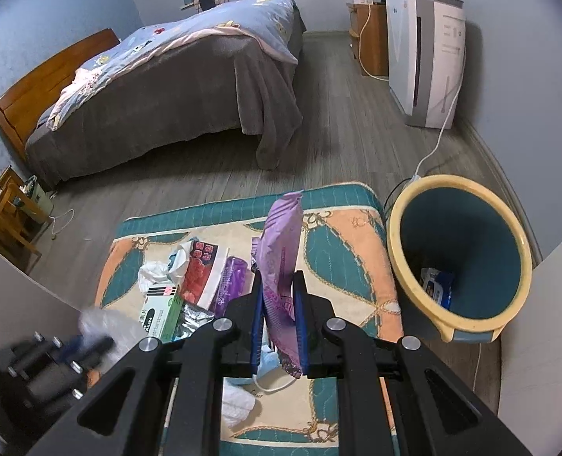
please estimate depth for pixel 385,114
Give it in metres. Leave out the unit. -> 0.918
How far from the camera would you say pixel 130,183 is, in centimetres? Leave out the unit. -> 96.8
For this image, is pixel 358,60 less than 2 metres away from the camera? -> Yes.
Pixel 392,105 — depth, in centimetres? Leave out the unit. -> 96.1
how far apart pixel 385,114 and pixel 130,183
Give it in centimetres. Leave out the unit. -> 121.6
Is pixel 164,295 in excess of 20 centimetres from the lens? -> Yes.
